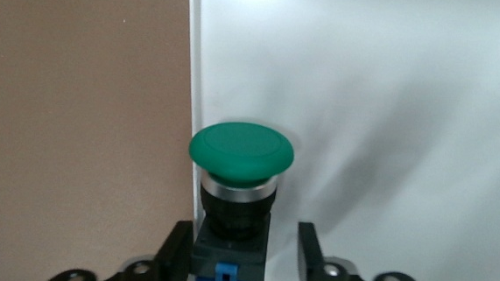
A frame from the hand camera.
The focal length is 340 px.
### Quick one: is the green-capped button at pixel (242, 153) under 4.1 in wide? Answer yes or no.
Yes

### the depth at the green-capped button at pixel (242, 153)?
149 mm

